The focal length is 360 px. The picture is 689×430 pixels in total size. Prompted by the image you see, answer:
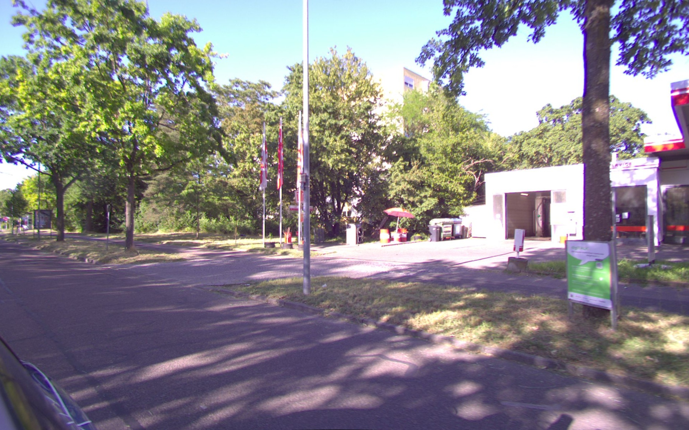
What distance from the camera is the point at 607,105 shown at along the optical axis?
4.93 m

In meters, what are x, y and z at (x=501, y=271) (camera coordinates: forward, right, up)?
(11.14, 5.05, -1.73)

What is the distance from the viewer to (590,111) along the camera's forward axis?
16.7 feet

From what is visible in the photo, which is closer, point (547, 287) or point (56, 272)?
point (547, 287)

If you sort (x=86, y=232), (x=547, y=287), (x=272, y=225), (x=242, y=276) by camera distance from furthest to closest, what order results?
1. (x=86, y=232)
2. (x=272, y=225)
3. (x=242, y=276)
4. (x=547, y=287)

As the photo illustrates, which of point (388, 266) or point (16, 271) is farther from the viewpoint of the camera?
point (16, 271)

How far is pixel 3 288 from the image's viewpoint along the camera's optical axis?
935 cm

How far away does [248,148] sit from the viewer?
144 ft

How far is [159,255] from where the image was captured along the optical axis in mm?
19173

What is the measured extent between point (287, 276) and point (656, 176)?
62.6ft

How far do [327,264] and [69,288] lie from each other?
26.0 feet

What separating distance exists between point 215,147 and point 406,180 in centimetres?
1222

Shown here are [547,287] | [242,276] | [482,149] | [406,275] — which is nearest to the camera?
[547,287]

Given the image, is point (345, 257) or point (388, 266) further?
point (345, 257)

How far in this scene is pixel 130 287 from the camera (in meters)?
10.0

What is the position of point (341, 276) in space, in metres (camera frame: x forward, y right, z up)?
(11.11, 0.06, -1.88)

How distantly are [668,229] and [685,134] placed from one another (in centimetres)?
5652

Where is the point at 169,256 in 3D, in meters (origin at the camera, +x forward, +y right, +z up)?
(18.75, -8.89, -2.19)

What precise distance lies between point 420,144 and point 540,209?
443 inches

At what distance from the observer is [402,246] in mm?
21248

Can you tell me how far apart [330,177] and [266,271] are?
1020 cm

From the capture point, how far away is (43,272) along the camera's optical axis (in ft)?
43.2

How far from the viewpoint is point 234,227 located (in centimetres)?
4149
